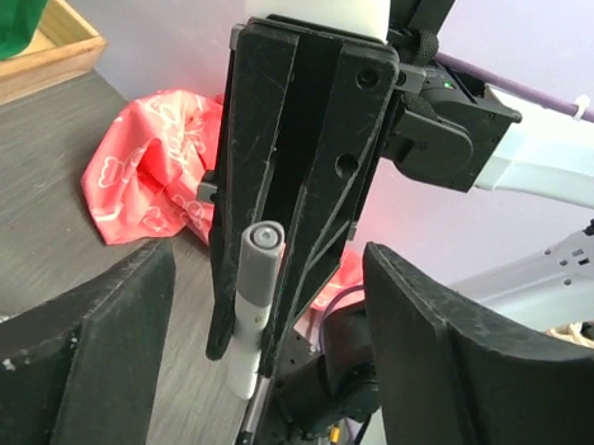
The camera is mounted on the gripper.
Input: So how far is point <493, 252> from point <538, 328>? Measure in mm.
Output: My estimate is 331 mm.
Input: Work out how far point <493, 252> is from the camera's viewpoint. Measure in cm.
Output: Its depth is about 74.4 cm.
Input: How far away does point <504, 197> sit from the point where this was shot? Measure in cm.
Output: Maybe 70.2 cm.
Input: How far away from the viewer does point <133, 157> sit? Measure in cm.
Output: Roughly 49.3 cm from the viewpoint.
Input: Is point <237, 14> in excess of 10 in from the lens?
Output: yes
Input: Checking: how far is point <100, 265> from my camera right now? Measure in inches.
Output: It's roughly 18.3 in from the lens.
